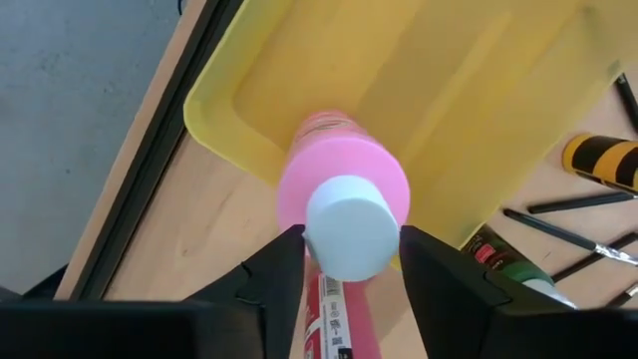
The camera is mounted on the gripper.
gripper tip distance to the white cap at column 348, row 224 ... 2.0 cm
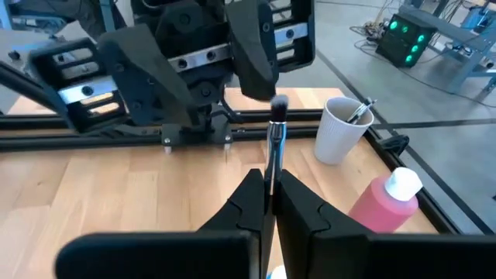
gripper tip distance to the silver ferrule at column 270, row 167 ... 1.9 cm
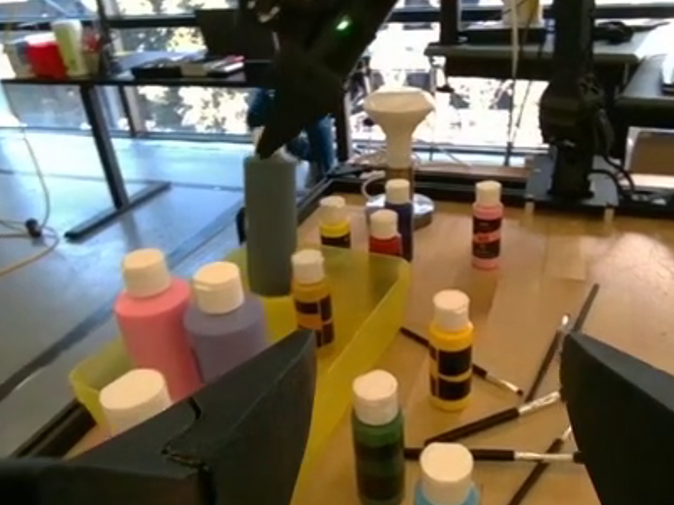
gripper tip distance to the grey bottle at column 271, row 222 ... 42.3 cm
